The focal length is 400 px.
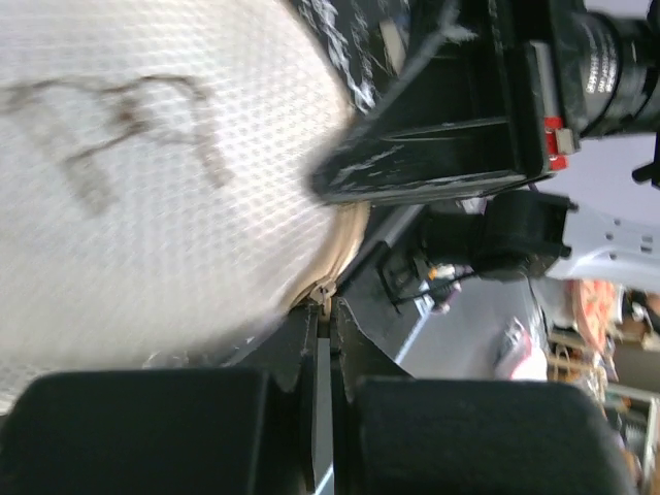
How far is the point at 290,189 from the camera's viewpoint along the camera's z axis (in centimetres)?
13.2

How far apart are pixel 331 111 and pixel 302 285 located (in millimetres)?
70

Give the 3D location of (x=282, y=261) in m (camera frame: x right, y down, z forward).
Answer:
(-0.015, 0.003, 0.124)

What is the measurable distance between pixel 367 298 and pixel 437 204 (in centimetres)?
15.8

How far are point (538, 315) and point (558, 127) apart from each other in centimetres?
83.0

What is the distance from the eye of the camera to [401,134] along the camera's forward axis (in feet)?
0.50

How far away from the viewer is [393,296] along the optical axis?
0.43 meters

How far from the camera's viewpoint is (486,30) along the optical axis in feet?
0.50

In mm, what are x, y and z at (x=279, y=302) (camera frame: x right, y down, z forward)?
(-16, 16, 122)

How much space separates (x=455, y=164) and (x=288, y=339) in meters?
0.10

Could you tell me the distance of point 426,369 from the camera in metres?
0.50

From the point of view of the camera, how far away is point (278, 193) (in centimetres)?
12.9

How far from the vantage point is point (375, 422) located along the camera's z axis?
33 millimetres

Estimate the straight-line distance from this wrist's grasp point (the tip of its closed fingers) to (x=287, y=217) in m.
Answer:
0.04

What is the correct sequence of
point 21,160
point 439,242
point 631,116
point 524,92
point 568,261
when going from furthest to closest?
1. point 439,242
2. point 568,261
3. point 631,116
4. point 524,92
5. point 21,160

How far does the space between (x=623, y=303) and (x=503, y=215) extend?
1137mm

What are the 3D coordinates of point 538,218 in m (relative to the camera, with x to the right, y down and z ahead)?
(0.196, -0.031, 0.378)

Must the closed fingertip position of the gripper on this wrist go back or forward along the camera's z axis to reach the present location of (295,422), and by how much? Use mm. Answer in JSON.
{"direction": "back", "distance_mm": 102}

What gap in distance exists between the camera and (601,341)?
0.73m

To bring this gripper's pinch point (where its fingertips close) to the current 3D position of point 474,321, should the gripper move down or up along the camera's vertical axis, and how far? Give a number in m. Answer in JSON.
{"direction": "down", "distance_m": 0.088}

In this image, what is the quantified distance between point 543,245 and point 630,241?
0.07 m

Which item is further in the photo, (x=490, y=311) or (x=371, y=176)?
(x=490, y=311)

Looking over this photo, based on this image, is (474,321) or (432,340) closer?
(432,340)

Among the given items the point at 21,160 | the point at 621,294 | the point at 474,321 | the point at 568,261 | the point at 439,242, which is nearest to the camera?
the point at 21,160

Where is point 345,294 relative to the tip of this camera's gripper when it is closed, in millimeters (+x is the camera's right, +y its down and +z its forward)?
(16, 22, 234)

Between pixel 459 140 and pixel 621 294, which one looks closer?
pixel 459 140

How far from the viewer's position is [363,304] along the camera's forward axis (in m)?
0.40
